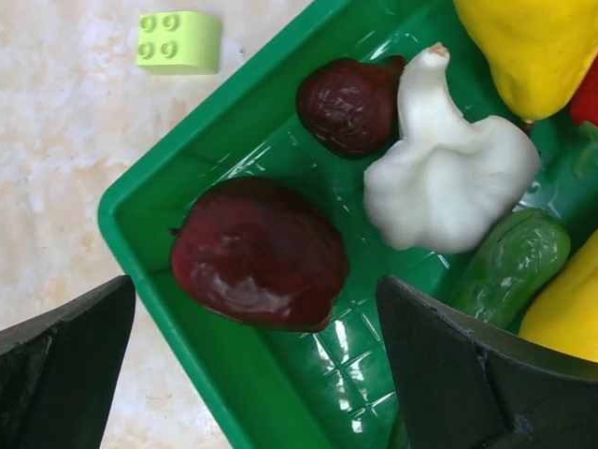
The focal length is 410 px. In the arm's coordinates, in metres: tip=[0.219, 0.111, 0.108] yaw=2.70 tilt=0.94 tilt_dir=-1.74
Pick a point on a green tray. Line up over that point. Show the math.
Green tray: at (296, 390)
Going straight down, the gripper lands at: (278, 275)
Offset right in the picture: about -0.010 m, ignoring height (the point only appears right of the landing spot because of the viewpoint)
Offset up in the picture: about -0.075 m
Picture right, in the arm's axes = (cos(yaw), sin(yaw)) = (cos(2.70), sin(2.70)) = (-0.904, 0.427)
Picture up, in the arm's axes = (-sin(yaw), cos(yaw)) = (-0.427, -0.904)
Move = offset right * picture right + offset up * picture up = -0.010 * (-0.904, 0.427) + (-0.075) * (-0.427, -0.904) = (0.041, 0.064) m
Goal = tip + move = (0.219, 0.111) + (0.041, 0.064) = (0.260, 0.175) m
Length of the move = sqrt(0.041^2 + 0.064^2) = 0.076 m
Lined up to begin with (within 0.02 m)? 0.076 >= 0.02, so no
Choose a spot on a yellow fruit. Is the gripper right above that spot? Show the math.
Yellow fruit: at (593, 315)
Going straight down, the gripper lands at: (278, 275)
Offset right in the picture: about 0.122 m
Offset up in the picture: about -0.013 m
Picture right, in the arm's axes = (cos(yaw), sin(yaw)) = (cos(2.70), sin(2.70)) = (-0.904, 0.427)
Picture up, in the arm's axes = (-sin(yaw), cos(yaw)) = (-0.427, -0.904)
Move = offset right * picture right + offset up * picture up = 0.122 * (-0.904, 0.427) + (-0.013) * (-0.427, -0.904) = (-0.105, 0.064) m
Goal = tip + move = (0.219, 0.111) + (-0.105, 0.064) = (0.114, 0.175) m
Length of the move = sqrt((-0.105)^2 + 0.064^2) = 0.123 m
Lined up (within 0.02 m)? 0.123 >= 0.02, so no
